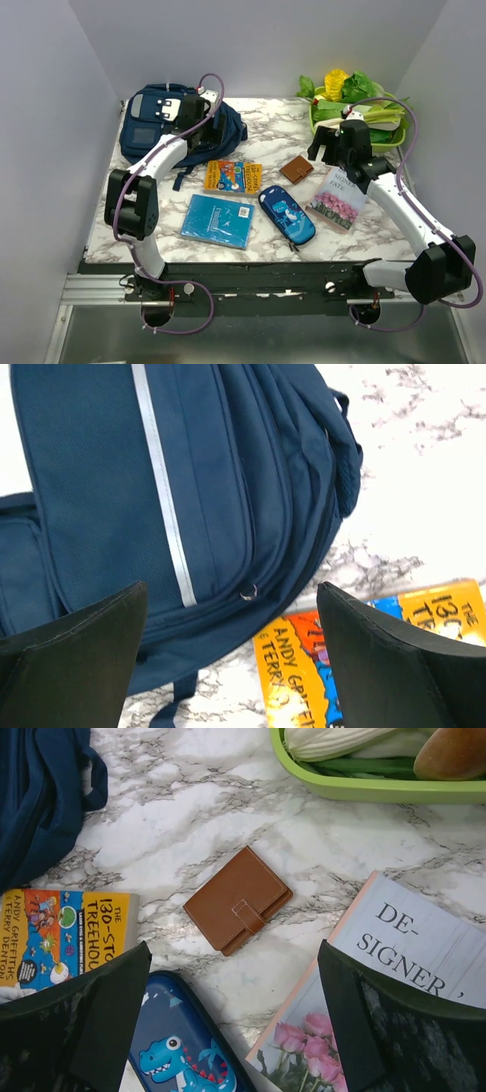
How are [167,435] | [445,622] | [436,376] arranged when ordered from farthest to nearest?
[436,376] → [445,622] → [167,435]

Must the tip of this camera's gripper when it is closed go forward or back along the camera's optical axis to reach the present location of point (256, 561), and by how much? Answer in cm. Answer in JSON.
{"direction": "forward", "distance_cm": 7.4}

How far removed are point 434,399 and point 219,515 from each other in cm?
24.3

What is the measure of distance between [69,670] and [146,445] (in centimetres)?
18.2

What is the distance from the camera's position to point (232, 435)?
0.691 ft

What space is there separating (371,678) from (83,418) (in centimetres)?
25.5

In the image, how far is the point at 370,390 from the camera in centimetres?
28.5

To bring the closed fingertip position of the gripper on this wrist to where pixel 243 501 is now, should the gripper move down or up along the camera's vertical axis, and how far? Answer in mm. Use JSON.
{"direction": "up", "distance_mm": 53}

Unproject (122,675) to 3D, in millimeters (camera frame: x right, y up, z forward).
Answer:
(-49, -50, 117)

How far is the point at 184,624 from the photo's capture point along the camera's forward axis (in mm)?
221

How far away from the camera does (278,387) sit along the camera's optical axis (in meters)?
0.228

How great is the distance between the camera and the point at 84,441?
0.745 ft

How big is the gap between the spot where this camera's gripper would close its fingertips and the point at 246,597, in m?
0.073

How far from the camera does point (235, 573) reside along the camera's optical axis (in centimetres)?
21.0

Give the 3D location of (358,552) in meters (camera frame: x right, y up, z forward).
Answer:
(0.106, -0.003, 0.277)

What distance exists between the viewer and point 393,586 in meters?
0.274

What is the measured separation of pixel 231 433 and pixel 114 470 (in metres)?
0.094

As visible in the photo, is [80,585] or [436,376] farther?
[436,376]

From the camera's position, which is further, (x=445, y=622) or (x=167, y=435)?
(x=445, y=622)

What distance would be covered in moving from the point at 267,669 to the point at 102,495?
7.65 inches

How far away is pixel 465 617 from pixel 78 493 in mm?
331

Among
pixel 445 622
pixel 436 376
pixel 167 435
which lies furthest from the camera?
pixel 436 376

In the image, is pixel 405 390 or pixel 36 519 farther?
pixel 405 390

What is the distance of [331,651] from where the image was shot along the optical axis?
0.126m

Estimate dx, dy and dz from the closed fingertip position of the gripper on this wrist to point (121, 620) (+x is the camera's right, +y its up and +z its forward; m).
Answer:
(-0.042, -0.009, -0.033)

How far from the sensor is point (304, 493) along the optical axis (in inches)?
8.84

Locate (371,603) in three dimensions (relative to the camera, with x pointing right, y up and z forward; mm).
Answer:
(109, -47, 254)
